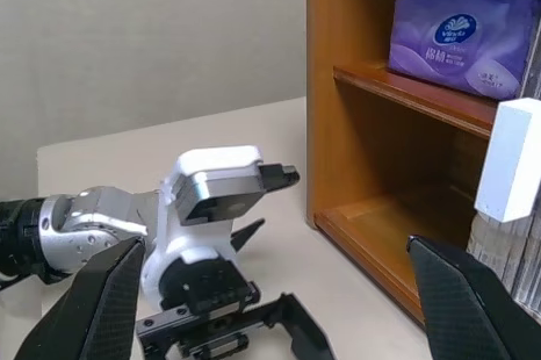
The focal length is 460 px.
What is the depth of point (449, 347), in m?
0.09
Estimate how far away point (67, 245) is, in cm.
31.5
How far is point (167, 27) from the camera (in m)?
0.86
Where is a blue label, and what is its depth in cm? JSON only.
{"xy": [460, 26], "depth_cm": 27.3}
